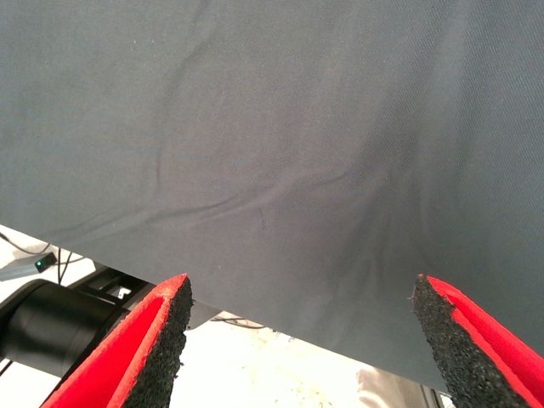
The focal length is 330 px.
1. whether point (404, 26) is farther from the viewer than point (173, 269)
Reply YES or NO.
NO
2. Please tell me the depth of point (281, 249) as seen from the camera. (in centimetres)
23.1 cm
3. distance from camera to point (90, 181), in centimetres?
23.0 cm
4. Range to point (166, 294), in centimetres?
8.5 cm
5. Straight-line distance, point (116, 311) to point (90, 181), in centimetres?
37.7 cm
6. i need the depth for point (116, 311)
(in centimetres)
53.2 cm
